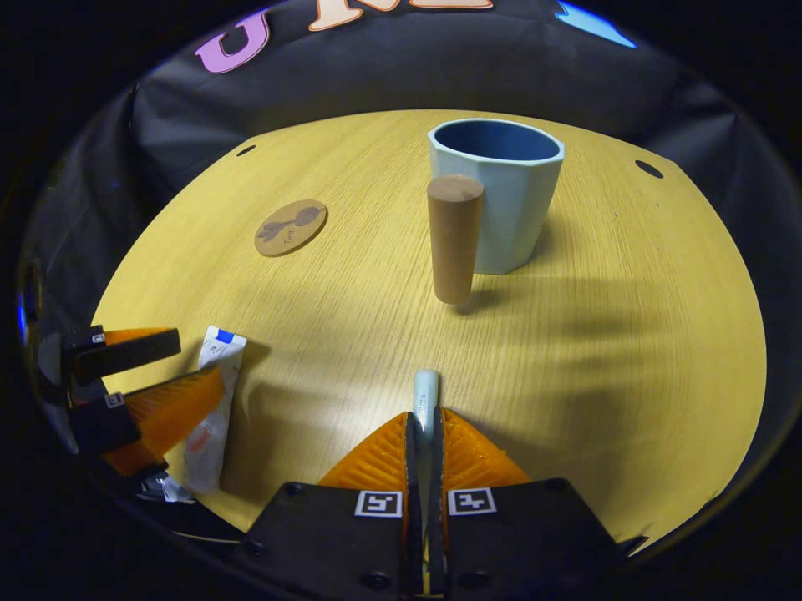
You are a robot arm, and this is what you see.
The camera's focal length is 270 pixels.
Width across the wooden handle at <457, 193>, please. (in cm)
Approximately 2.1 cm.
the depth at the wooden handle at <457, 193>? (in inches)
Approximately 3.8 in.
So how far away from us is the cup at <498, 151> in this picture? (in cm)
Approximately 15.8 cm.
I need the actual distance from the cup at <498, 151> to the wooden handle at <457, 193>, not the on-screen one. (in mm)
Approximately 108 mm.
